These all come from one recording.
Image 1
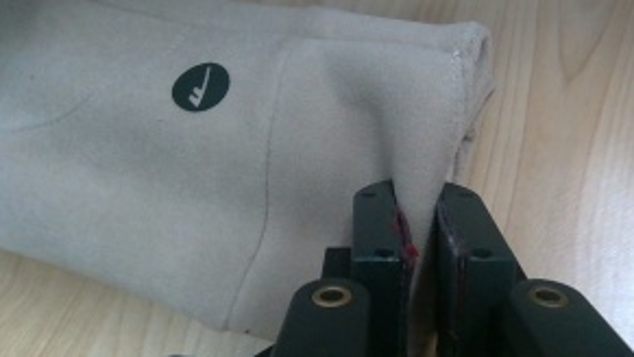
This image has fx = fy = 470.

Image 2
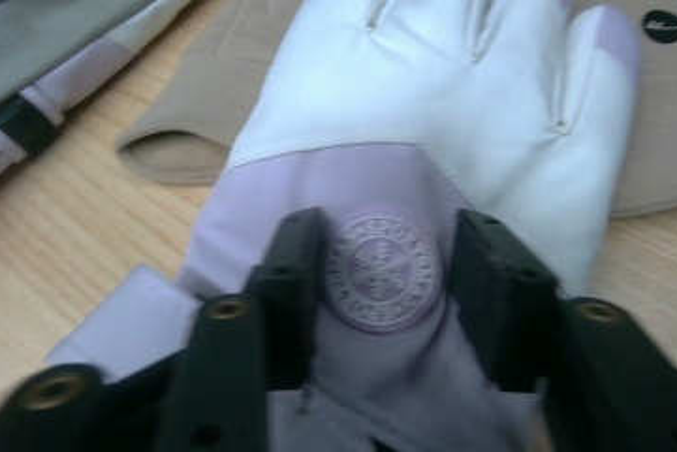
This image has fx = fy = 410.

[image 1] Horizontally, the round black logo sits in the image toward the left.
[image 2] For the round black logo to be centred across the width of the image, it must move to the left.
